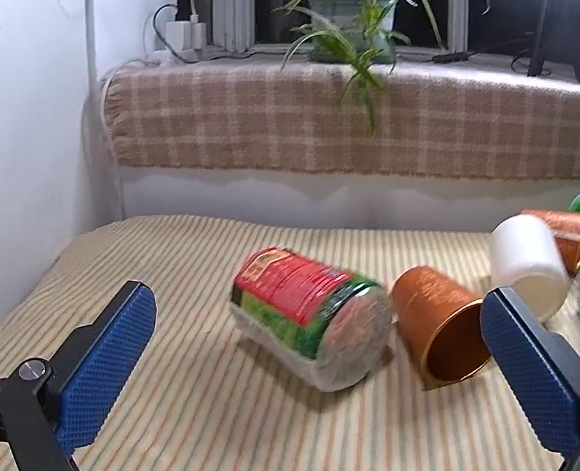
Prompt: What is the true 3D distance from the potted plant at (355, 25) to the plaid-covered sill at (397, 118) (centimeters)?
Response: My estimate is 12.6 cm.

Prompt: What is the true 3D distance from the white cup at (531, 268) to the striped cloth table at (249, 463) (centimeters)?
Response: My estimate is 25.7 cm.

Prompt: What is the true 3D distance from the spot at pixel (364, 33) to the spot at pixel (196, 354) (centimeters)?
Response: My estimate is 37.1 cm.

